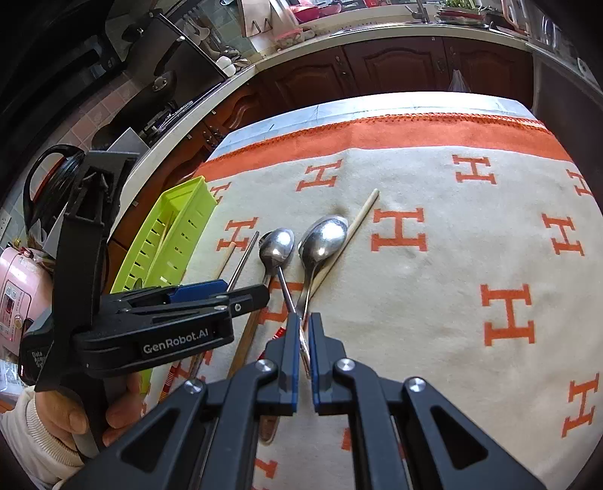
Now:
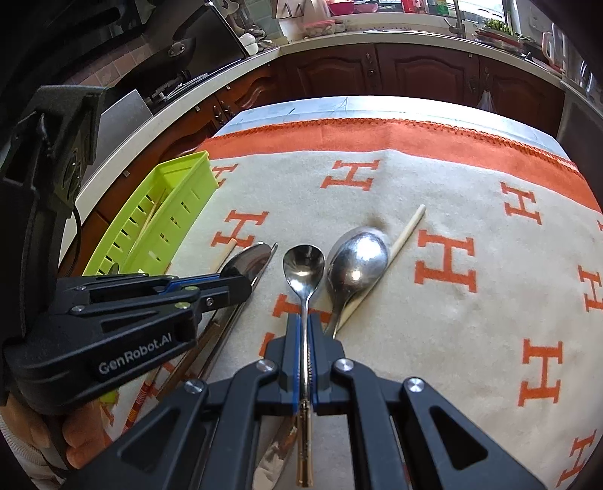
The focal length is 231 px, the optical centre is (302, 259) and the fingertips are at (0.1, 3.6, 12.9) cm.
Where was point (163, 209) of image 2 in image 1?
[174, 228]
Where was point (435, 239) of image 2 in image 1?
[388, 214]
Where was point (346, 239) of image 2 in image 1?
[314, 226]
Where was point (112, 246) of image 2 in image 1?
[134, 265]
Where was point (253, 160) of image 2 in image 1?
[242, 177]
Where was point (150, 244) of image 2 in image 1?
[167, 257]
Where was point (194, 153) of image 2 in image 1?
[192, 179]
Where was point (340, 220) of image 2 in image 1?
[311, 214]
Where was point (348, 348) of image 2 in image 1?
[321, 307]
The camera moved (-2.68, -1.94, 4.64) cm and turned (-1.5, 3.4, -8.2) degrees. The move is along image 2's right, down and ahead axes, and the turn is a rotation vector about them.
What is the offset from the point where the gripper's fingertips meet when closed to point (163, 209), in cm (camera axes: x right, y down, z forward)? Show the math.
Same point in image 1: (174, 228)
Lens distortion: too large to triangulate
Depth ~ 18.6 cm
Right of the camera ~ -13.2 cm
Down from the camera ~ -4.8 cm
Offset = (right, down, depth) - fingertips = (-13.2, -4.8, 18.6) - (0.1, 3.6, 12.9) = (-13.3, -8.4, 5.7) cm
Between the fingers? no
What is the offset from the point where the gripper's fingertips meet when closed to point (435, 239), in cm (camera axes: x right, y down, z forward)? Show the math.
Same point in image 1: (388, 214)
Lens distortion: too large to triangulate
Depth ~ 14.5 cm
Right of the camera ~ 9.5 cm
Down from the camera ~ -1.5 cm
Offset = (right, down, depth) - fingertips = (9.5, -1.5, 14.5) - (0.1, 3.6, 12.9) = (9.4, -5.1, 1.6) cm
Between the fingers? no
